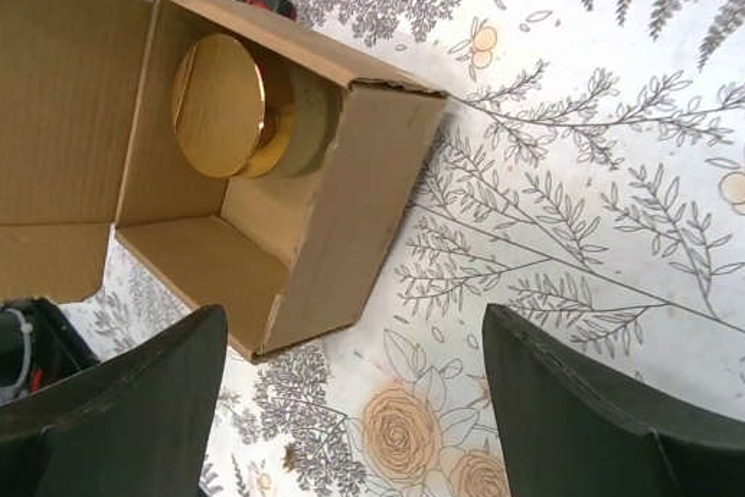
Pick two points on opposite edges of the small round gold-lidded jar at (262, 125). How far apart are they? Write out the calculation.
Physical size: about 6.3 cm
Opposite edges: (175, 82), (316, 152)
Size in pixels = sqrt((316 - 175)^2 + (152 - 82)^2) = 157 px
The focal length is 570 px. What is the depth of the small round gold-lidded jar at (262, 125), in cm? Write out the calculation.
Distance = focal length * physical size / size in pixels = 570 * 6.3 / 157 = 22.9 cm
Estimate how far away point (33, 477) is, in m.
0.062
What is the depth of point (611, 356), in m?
0.185
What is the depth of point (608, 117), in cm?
19.0
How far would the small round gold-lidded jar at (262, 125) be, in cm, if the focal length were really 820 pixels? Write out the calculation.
Distance = focal length * physical size / size in pixels = 820 * 6.3 / 157 = 32.9 cm
